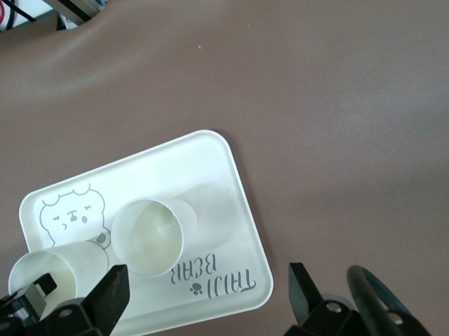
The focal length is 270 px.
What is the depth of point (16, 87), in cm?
38.2
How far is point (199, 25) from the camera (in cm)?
33.6
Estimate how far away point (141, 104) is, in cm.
35.0
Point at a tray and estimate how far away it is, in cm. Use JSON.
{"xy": [220, 278], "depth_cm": 33.4}
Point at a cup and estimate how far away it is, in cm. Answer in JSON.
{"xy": [153, 229], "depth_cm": 32.8}
